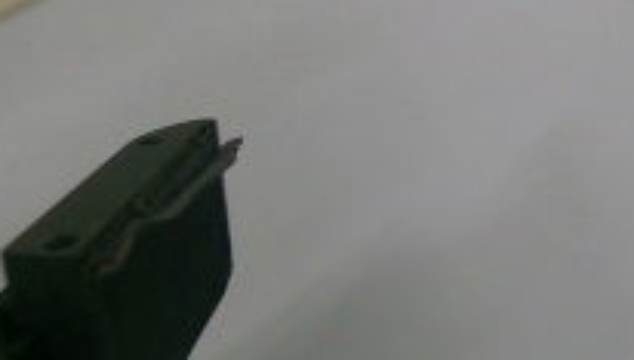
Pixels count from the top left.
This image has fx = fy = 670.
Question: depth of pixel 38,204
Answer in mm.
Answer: 138 mm.

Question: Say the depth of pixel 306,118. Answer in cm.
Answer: It's roughly 15.1 cm from the lens.

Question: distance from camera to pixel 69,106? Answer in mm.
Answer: 155 mm.

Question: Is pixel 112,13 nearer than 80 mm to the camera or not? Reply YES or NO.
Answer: NO

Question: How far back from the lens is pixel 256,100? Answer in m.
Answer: The camera is 0.154 m from pixel 256,100.

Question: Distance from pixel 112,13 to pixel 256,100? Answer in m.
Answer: They're about 0.042 m apart.

